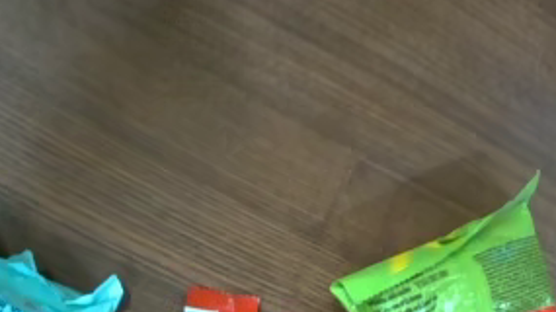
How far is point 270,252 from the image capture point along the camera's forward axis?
31.3cm

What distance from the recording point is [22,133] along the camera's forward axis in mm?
287

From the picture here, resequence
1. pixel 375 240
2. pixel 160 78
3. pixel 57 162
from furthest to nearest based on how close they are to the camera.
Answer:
pixel 375 240, pixel 160 78, pixel 57 162

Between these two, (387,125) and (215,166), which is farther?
(387,125)

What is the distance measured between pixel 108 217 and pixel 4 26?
0.098 meters

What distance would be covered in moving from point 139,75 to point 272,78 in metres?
0.067

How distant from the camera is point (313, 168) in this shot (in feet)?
1.079

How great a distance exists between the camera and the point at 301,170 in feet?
1.071

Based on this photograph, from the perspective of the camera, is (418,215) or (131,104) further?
(418,215)

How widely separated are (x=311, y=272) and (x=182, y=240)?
6.7cm

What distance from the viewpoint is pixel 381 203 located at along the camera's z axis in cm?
33.7

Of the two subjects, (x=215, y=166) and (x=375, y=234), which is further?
(x=375, y=234)

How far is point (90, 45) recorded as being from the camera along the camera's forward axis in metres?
0.304

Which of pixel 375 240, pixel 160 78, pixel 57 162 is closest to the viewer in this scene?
pixel 57 162

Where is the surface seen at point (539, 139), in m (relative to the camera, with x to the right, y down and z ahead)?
(0.157, -0.010, 0.379)

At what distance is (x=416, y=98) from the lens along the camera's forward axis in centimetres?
35.6

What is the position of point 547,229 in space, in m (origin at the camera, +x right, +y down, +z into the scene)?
(0.160, 0.043, 0.369)

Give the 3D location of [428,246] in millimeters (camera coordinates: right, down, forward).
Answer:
(73, 44, 304)

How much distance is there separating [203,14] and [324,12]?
0.067 m

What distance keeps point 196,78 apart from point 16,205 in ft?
0.338

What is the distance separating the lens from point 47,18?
0.986 ft

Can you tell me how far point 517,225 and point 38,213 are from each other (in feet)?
0.784

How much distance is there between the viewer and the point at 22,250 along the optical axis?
0.911 feet
